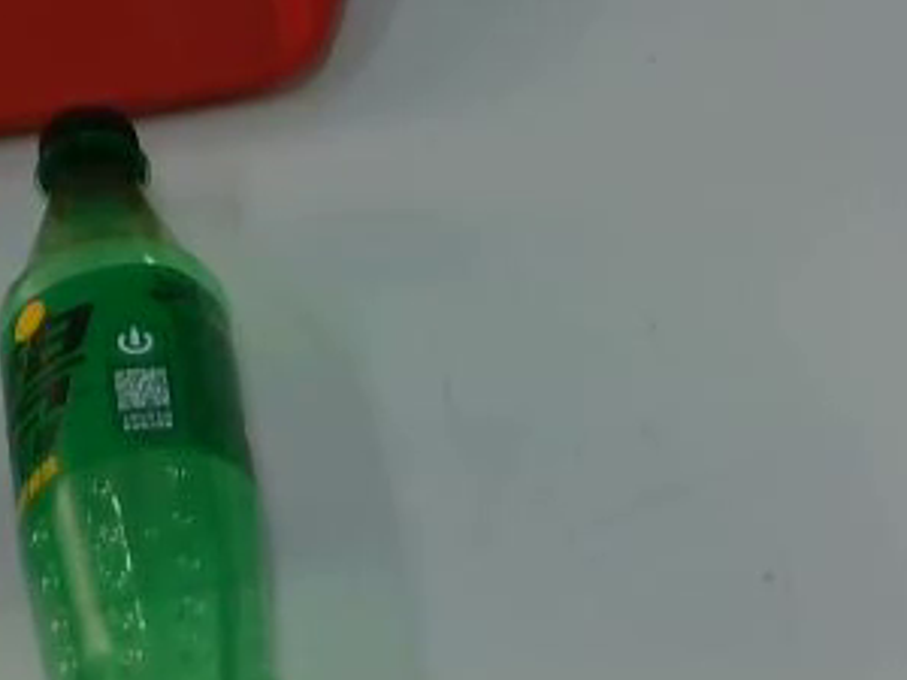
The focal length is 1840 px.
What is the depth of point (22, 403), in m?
0.446
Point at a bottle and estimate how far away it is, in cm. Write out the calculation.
Pixel: (140, 518)
Edge pixels: (22, 538), (257, 519)
Span in the image = sqrt((257 - 22)**2 + (538 - 519)**2) = 236 px
Physical span ~ 5.4 cm
Depth = focal length * physical span / span in the image = 1840 * 5.4 / 236 = 42.1 cm
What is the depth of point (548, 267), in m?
0.533
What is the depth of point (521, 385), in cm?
50.7
